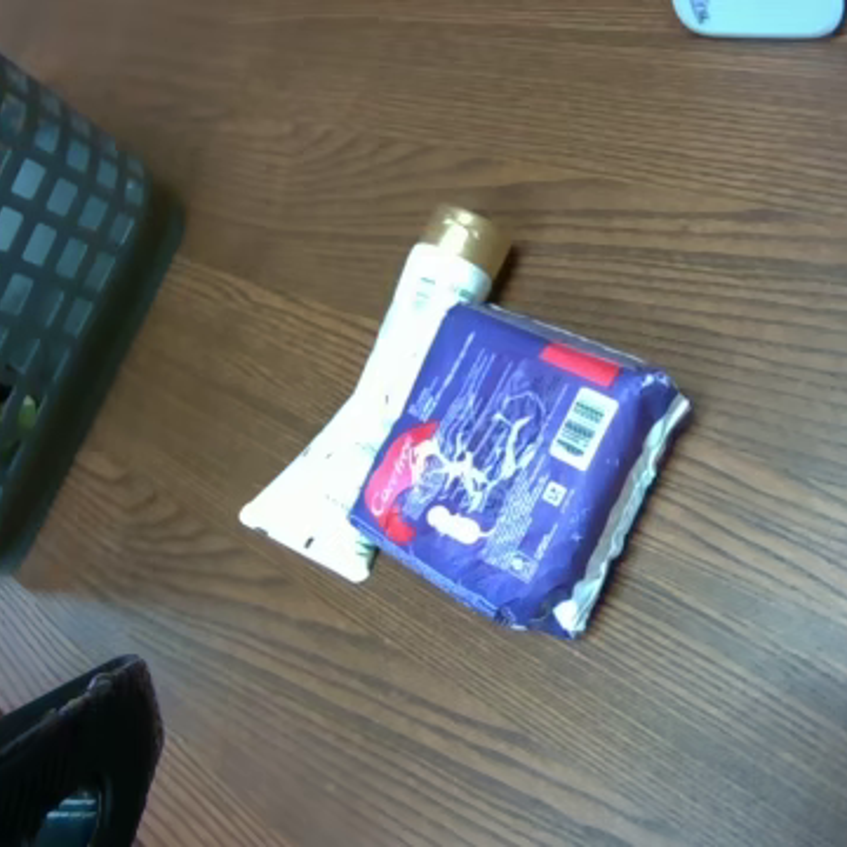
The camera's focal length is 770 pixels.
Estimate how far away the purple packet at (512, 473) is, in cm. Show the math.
Actual size: about 13.0 cm
Edges: (455, 595), (578, 336)
Size in the image = sqrt((578 - 455)^2 + (595 - 336)^2) = 287 px
Distance = focal length * actual size / size in the image = 770 * 13.0 / 287 = 34.9 cm
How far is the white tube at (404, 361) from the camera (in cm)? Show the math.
Actual size: about 20.7 cm
Edges: (300, 552), (482, 219)
Size in the image = sqrt((482 - 300)^2 + (552 - 219)^2) = 379 px
Distance = focal length * actual size / size in the image = 770 * 20.7 / 379 = 42.1 cm
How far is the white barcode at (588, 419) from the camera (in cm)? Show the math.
Actual size: about 3.2 cm
Edges: (567, 461), (601, 394)
Size in the image = sqrt((601 - 567)^2 + (461 - 394)^2) = 75 px
Distance = focal length * actual size / size in the image = 770 * 3.2 / 75 = 32.9 cm
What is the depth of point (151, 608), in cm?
50.8
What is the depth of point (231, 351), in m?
0.534
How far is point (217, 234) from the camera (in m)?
0.576
